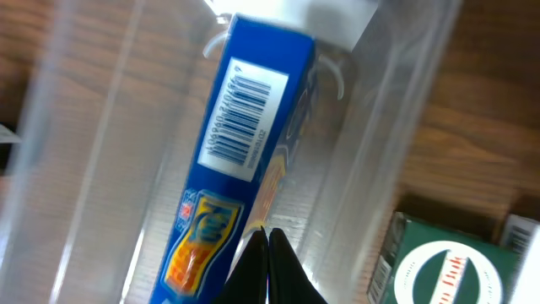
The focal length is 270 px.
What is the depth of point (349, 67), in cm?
18.2
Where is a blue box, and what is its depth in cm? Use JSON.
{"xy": [265, 77], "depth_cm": 8.8}
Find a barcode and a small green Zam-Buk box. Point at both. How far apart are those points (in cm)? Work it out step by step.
Barcode: at (248, 100), depth ≈ 8.8 cm
Small green Zam-Buk box: at (440, 267), depth ≈ 15.5 cm
Difference in the image plane ≈ 13.4 cm
Depth difference = 15.5 − 8.8 = 6.7 cm
Straight-line distance = √(difference in the image plane² + depth difference²) = √(13.4² + 6.7²) = 15.0 cm
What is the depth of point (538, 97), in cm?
16.8
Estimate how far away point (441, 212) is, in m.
0.178
